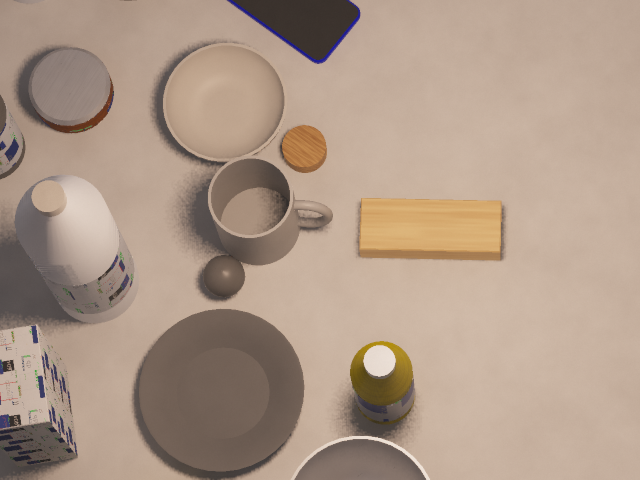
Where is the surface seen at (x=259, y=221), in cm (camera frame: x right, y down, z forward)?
(-6.2, -1.9, 265.3)

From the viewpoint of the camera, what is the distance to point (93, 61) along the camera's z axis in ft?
8.780

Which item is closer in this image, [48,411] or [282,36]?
[48,411]

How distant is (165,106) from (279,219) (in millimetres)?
164

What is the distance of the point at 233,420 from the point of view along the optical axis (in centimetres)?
260.0

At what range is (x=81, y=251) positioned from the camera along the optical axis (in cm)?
240.8

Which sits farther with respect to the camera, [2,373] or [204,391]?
[204,391]

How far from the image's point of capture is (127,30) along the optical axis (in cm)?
272.0

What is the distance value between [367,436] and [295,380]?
0.108 meters

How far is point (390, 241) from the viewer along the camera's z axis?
8.556ft

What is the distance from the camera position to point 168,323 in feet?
8.642

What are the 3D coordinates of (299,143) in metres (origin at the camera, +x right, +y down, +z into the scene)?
(-0.021, -0.099, 2.655)

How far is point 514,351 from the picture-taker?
102.59 inches

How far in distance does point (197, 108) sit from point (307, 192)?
0.146m

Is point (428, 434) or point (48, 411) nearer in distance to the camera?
point (48, 411)

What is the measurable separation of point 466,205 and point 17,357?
19.13 inches

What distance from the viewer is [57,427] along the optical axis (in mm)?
2479
